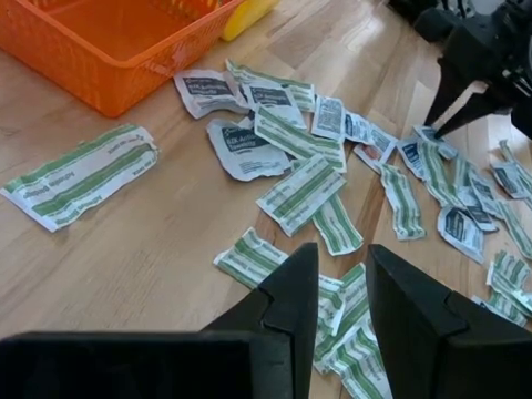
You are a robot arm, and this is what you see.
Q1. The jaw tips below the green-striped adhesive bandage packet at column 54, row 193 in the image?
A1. yes

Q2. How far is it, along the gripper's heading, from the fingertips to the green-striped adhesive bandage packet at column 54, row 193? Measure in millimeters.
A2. 85mm

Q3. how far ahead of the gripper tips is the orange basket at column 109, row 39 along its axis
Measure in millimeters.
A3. 199mm

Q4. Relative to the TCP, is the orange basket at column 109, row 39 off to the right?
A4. no

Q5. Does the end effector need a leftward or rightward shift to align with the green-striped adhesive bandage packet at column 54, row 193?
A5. left

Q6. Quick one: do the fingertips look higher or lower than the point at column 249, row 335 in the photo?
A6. higher

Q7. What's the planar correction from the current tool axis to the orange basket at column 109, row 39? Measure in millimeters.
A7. left: 163mm / up: 80mm

